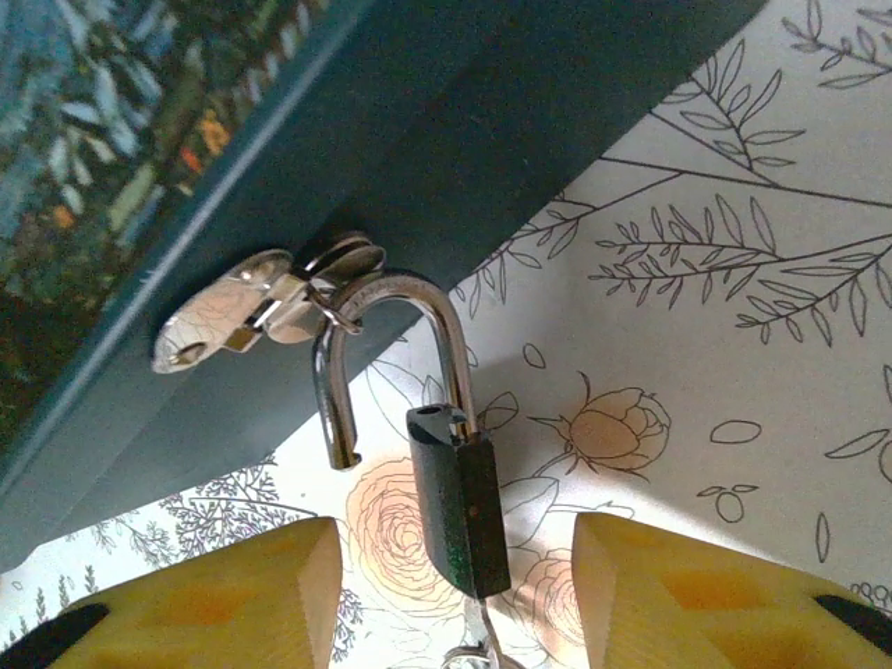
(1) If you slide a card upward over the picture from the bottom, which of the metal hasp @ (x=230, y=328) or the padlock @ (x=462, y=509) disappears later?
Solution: the metal hasp
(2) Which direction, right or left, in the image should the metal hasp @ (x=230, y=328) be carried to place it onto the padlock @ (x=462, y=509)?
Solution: right
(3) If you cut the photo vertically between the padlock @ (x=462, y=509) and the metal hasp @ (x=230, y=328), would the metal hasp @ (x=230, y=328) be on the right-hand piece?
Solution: no
